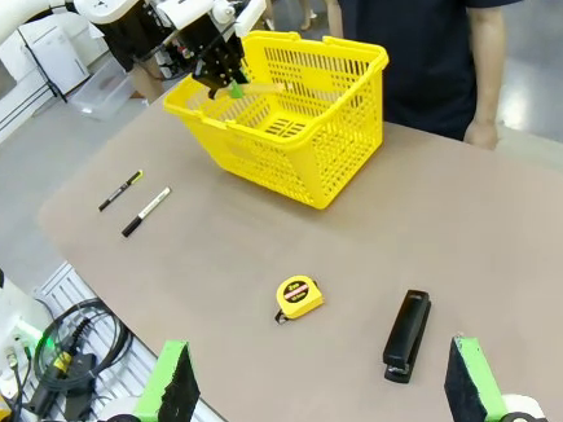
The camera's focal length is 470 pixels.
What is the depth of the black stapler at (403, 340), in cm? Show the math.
Real size ~ 12.0 cm
Endpoints: (392, 381), (417, 291)
Size in pixels = sqrt((417 - 392)**2 + (381 - 291)**2) = 93 px
Distance from the camera = focal length * real size / size in pixels = 470 * 12.0 / 93 = 60.6 cm
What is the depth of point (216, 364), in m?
0.65
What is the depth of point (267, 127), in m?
0.99
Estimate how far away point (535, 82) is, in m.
2.28
